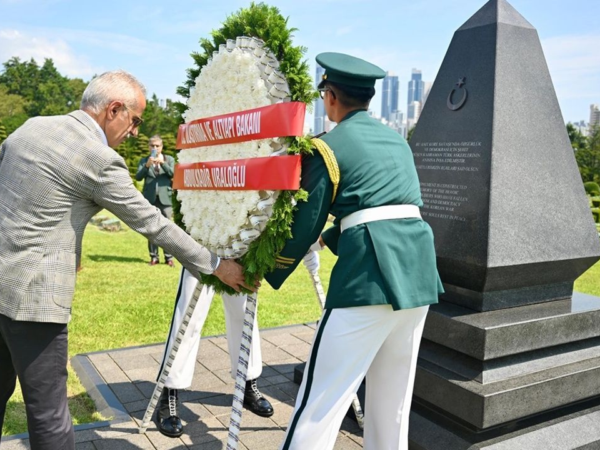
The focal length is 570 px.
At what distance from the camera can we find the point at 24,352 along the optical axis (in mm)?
2406

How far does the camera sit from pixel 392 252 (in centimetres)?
240

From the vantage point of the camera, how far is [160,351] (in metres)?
5.22

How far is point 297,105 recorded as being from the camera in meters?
2.45

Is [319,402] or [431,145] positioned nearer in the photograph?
[319,402]

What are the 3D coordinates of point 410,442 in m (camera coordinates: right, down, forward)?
(0.67, 1.32, 3.42)

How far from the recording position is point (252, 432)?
368 cm

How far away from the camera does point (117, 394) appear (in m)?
4.22

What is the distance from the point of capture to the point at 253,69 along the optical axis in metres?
2.61

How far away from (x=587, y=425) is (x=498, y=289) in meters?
0.99

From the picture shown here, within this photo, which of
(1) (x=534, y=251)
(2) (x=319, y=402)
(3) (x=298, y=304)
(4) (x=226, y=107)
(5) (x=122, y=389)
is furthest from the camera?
(3) (x=298, y=304)

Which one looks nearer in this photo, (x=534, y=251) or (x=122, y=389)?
(x=534, y=251)

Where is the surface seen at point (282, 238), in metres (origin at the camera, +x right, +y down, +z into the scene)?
(-0.08, 0.06, 2.54)

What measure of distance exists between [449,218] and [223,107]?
1744 mm

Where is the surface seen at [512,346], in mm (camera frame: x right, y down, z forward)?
(1263, 724, 3345)

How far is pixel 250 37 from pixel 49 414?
193cm

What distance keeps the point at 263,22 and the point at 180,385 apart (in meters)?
2.38

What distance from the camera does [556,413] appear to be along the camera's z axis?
11.5ft

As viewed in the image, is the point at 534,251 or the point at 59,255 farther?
the point at 534,251

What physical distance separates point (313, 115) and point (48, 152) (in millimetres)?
1147

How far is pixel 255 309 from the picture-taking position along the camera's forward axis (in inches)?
112

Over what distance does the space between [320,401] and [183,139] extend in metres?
1.68

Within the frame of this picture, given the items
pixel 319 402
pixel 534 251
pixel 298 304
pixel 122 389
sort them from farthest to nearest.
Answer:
pixel 298 304, pixel 122 389, pixel 534 251, pixel 319 402
